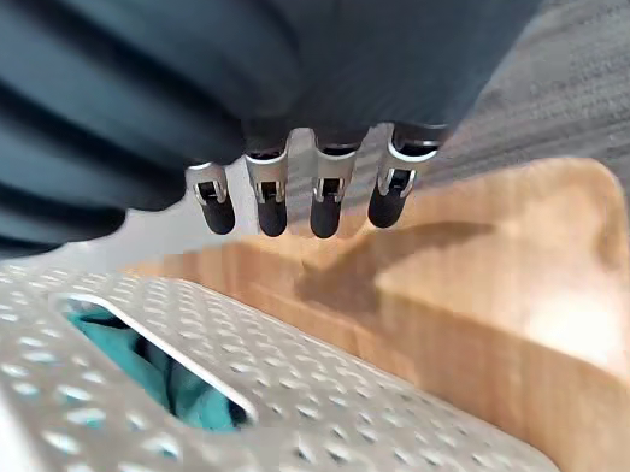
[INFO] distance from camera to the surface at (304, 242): 28.9 centimetres
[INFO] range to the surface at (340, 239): 26.6 centimetres
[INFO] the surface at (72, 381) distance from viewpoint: 8.2 centimetres
